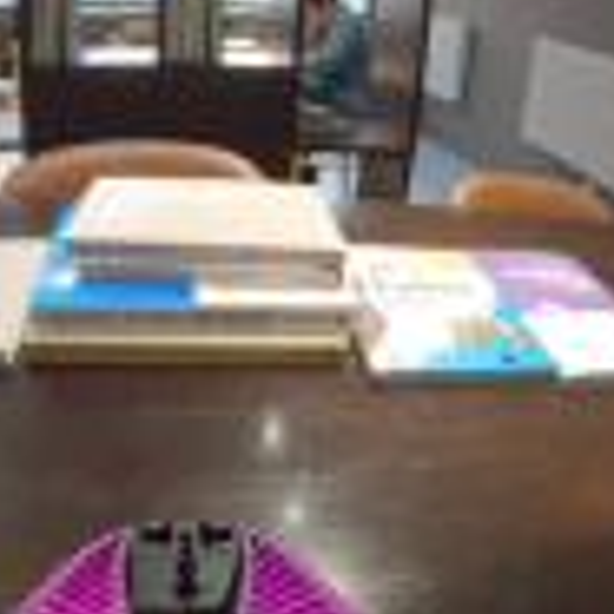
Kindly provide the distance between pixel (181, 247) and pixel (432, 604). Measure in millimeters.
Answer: Around 337mm.
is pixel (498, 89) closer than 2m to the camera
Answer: Nope
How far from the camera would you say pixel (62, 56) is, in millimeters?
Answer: Pixel (62, 56) sits about 1439mm away.
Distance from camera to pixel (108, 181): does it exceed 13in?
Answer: Yep
